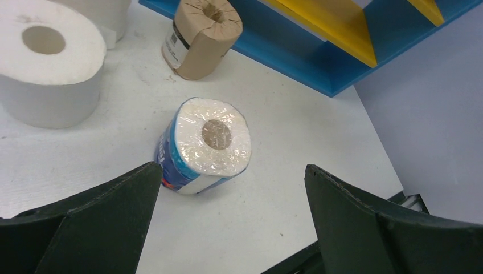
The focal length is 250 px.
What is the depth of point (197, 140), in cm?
28.8
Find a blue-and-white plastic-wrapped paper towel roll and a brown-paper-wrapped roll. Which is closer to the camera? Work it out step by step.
Blue-and-white plastic-wrapped paper towel roll: at (203, 153), depth ≈ 28.4 cm
Brown-paper-wrapped roll: at (205, 33), depth ≈ 36.0 cm
Depths: 28.4 < 36.0
Answer: blue-and-white plastic-wrapped paper towel roll
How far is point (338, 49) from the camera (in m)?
0.681
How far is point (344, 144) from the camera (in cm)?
62.1
